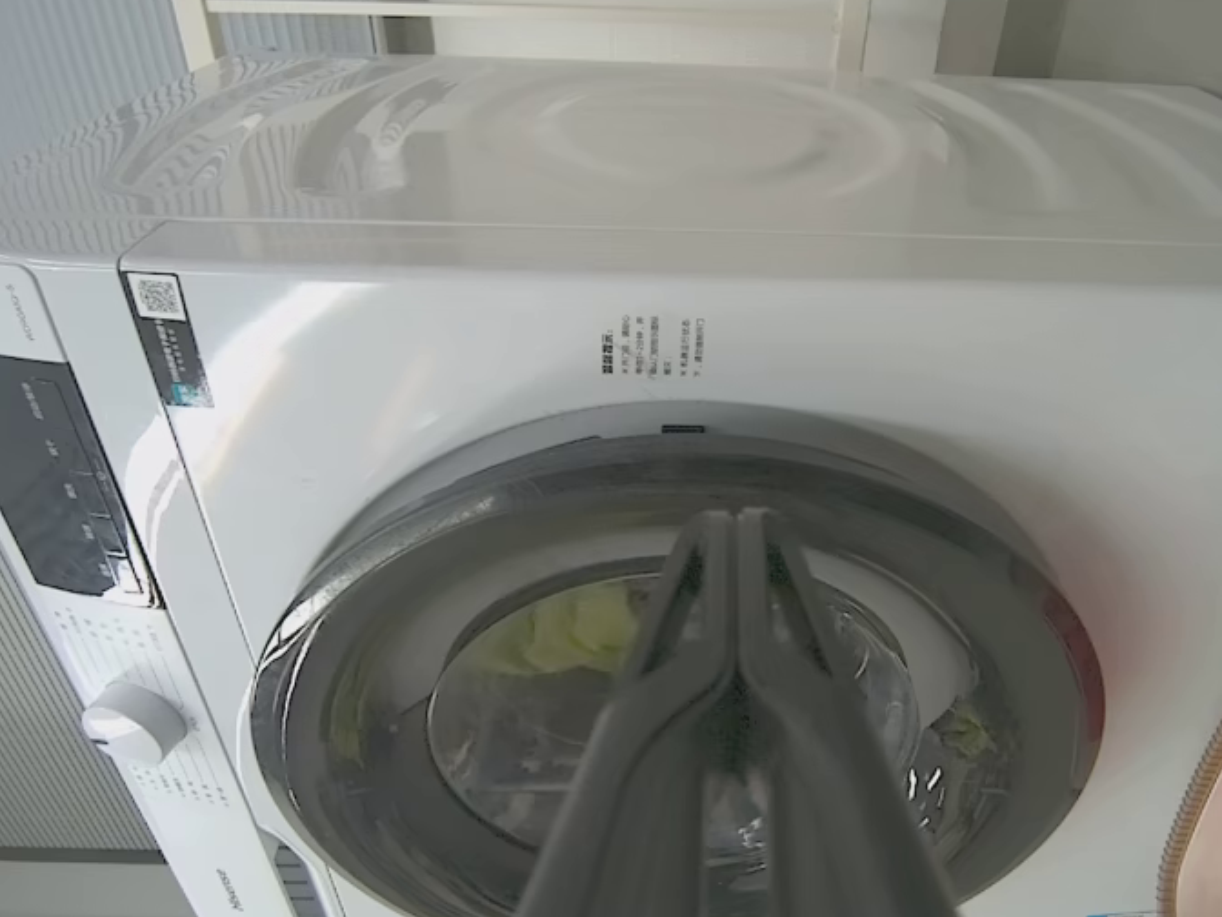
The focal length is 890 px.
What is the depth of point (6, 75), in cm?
95.5
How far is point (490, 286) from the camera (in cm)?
35.2
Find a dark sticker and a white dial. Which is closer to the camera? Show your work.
Dark sticker: pixel (155, 292), depth ≈ 35.5 cm
White dial: pixel (131, 719), depth ≈ 48.7 cm
Comparison: 35.5 < 48.7
Closer: dark sticker
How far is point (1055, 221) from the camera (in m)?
0.397
